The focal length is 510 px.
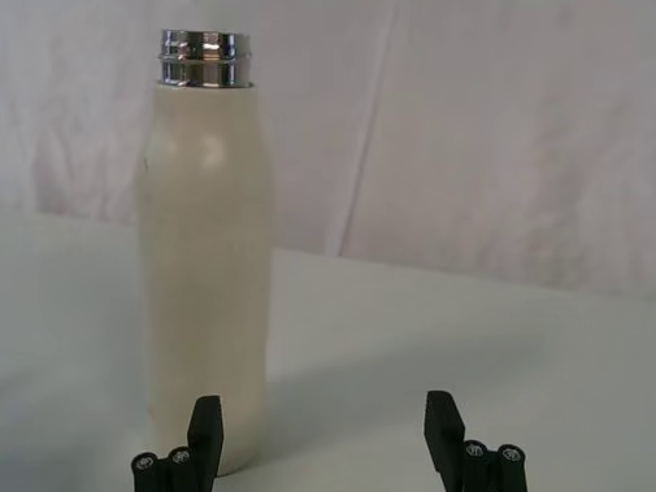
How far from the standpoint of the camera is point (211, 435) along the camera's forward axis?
6.13 inches

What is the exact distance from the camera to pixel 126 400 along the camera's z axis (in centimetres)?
32.7

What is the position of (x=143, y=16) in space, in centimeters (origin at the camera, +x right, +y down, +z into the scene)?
(-21.3, -26.6, 57.8)

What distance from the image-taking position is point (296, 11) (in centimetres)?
54.2

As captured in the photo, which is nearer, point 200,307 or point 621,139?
point 200,307

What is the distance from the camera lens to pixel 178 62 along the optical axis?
200 millimetres

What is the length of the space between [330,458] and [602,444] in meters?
0.174

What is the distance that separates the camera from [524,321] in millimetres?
469

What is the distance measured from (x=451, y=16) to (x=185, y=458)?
501 millimetres

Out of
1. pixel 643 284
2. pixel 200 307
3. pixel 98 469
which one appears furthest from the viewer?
pixel 643 284

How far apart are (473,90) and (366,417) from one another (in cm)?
36.5

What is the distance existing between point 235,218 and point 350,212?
0.390m

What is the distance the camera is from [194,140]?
205 millimetres

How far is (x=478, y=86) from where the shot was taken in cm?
53.7

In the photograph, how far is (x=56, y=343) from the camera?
0.379 metres

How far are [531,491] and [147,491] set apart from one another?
23.1cm

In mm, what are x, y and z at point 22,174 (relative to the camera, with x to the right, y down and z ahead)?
(-422, -99, 683)

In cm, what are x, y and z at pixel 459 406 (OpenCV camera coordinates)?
(8.9, 11.0, 35.1)

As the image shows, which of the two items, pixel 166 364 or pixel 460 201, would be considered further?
pixel 460 201

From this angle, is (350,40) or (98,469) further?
(350,40)

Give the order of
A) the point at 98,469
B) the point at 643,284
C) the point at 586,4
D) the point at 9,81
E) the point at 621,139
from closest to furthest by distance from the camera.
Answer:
the point at 98,469 → the point at 586,4 → the point at 621,139 → the point at 643,284 → the point at 9,81

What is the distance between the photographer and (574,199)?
1.848 feet

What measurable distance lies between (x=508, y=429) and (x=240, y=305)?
0.677 feet
